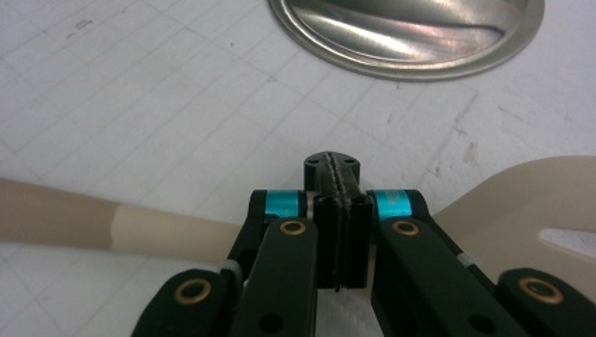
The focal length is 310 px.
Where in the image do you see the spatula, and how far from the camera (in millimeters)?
(162, 228), 105 millimeters

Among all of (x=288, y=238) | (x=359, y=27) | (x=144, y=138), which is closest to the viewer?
(x=288, y=238)

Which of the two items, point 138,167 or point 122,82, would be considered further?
point 122,82

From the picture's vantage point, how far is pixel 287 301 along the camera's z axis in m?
0.047

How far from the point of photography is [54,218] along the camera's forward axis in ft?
0.350

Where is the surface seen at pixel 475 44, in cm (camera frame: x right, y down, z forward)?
(8.2, -5.7, 13.9)

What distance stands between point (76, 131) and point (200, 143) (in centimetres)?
5.5

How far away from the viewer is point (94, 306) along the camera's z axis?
0.098 meters

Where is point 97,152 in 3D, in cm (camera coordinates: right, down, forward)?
(-8.2, -0.6, 12.4)

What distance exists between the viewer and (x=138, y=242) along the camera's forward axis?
10.4 centimetres

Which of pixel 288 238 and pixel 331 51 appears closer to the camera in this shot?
pixel 288 238

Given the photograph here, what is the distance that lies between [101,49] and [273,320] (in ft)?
0.540

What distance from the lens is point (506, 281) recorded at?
5.3cm

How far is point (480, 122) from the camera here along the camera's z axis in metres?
0.126

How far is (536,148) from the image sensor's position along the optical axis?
0.394 ft

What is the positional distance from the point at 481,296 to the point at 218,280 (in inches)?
1.74

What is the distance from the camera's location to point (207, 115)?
131 millimetres

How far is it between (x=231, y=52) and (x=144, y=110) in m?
0.049
